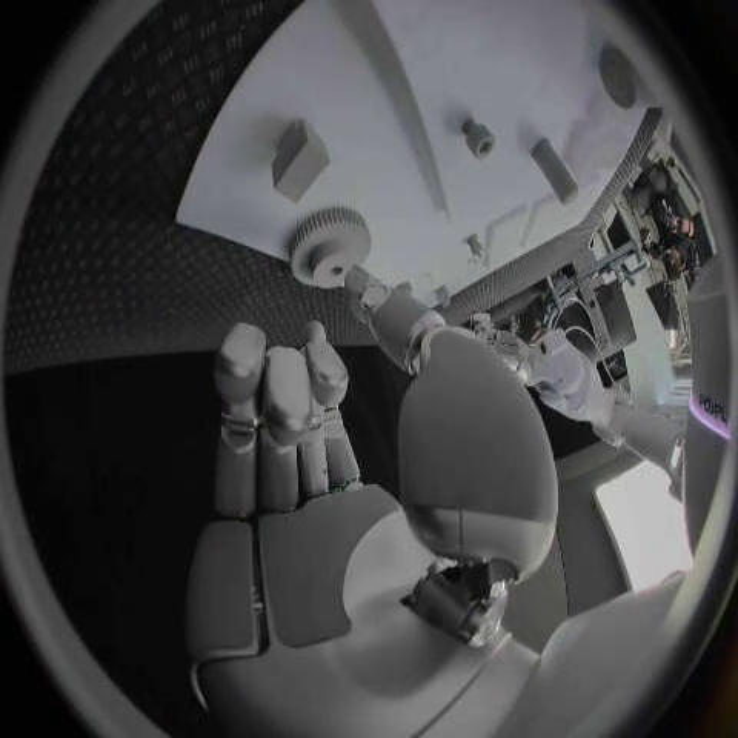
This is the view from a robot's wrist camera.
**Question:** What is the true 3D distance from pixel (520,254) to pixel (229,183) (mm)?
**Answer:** 413 mm

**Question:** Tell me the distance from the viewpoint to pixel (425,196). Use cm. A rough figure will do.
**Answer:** 13 cm

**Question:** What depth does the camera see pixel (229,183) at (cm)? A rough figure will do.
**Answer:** 7 cm

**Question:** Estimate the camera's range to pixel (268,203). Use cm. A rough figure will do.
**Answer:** 10 cm

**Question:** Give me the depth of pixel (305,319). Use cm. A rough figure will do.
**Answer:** 25 cm

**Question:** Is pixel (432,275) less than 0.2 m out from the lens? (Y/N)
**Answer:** N

